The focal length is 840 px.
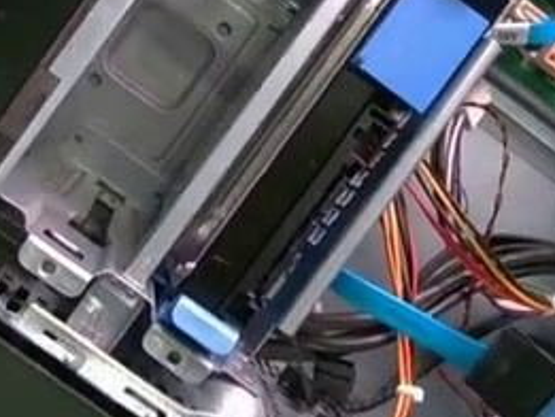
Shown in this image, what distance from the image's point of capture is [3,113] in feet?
0.558

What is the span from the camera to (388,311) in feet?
0.819

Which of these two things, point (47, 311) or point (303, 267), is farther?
point (303, 267)

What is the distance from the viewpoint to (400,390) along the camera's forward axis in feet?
0.941

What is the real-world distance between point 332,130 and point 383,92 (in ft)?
0.048

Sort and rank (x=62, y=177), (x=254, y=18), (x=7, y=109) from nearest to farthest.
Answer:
(x=7, y=109), (x=62, y=177), (x=254, y=18)

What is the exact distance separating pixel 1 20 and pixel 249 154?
0.067 meters

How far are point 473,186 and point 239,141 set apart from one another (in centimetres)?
18.9

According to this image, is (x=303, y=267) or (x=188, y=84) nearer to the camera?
(x=303, y=267)

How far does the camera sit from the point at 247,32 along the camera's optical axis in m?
0.343

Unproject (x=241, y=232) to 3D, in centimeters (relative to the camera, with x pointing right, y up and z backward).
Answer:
(-0.9, -0.6, -20.1)

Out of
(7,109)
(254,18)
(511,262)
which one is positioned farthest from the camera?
(254,18)

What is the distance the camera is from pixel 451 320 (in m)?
0.368

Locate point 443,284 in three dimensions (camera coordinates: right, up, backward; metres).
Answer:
(0.056, -0.026, -0.306)

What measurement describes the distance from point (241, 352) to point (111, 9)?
0.089m

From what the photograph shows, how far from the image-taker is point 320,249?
21.0cm

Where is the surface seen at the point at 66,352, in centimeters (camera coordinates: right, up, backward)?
(-4.6, -3.2, -18.4)

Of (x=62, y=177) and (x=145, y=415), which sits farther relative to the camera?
(x=62, y=177)

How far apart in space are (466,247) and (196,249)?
12.3cm

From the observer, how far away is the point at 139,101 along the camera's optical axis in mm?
341

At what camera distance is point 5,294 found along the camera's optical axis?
183 millimetres

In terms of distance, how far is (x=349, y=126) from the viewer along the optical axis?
20.2 cm

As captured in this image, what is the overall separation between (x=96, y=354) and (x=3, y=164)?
0.152 ft
